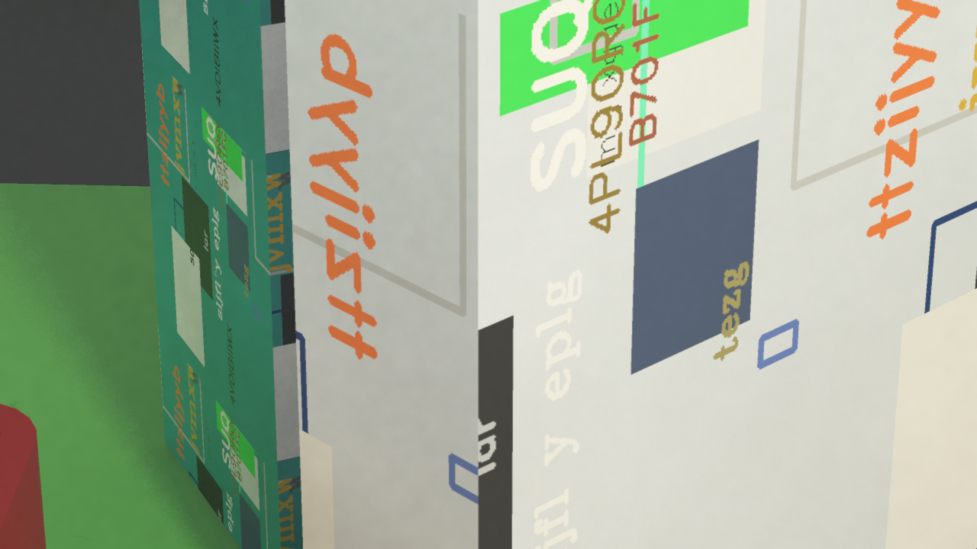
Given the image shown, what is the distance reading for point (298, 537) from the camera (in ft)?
2.038

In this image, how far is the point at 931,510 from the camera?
2.066 feet

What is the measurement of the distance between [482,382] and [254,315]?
112mm

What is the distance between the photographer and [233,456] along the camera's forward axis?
641 millimetres

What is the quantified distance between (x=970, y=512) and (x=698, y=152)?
0.157 metres

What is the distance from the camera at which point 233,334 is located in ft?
2.044

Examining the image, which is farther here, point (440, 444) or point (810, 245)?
point (810, 245)

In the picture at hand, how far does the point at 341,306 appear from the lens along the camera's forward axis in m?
0.530

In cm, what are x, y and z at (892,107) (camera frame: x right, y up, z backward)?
(8.4, 3.5, -56.6)

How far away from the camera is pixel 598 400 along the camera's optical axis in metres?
0.532

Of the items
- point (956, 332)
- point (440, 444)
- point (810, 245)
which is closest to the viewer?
point (440, 444)

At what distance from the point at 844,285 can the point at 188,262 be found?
0.162 m

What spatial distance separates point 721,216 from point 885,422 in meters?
0.089

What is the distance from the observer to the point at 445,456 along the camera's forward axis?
52.0cm

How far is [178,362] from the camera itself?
0.670 m

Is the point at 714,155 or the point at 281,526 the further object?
the point at 281,526

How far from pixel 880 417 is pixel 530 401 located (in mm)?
116

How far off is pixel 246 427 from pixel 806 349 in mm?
135

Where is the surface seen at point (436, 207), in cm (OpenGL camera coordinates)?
(-1.0, 1.2, -49.8)

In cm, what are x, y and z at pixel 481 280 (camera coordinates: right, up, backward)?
(-0.1, -0.1, -49.6)

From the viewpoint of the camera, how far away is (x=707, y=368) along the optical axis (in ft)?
1.813

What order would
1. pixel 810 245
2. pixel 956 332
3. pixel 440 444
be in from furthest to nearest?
pixel 956 332, pixel 810 245, pixel 440 444

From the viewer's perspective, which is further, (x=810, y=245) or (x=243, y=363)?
(x=243, y=363)
